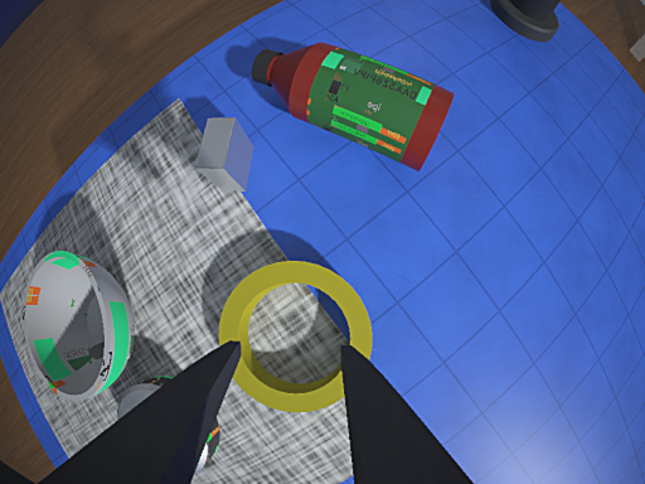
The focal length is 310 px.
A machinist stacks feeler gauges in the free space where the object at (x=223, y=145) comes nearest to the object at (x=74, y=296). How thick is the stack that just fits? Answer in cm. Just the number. 10
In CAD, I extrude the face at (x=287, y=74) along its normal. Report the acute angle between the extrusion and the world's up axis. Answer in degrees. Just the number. 47
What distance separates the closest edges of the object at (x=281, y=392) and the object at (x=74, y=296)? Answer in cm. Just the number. 7
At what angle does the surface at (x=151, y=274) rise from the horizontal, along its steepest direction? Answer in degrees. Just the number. 0
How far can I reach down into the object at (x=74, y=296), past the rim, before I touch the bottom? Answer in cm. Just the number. 6
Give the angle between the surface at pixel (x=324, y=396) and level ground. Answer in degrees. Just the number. 1
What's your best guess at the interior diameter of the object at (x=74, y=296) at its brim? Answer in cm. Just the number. 11
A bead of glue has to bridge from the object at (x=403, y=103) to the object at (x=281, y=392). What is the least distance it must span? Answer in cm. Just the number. 9
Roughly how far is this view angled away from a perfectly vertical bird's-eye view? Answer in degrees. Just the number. 10
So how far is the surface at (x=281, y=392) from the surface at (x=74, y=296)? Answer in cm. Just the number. 21
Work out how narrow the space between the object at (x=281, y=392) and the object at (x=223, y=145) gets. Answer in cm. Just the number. 6
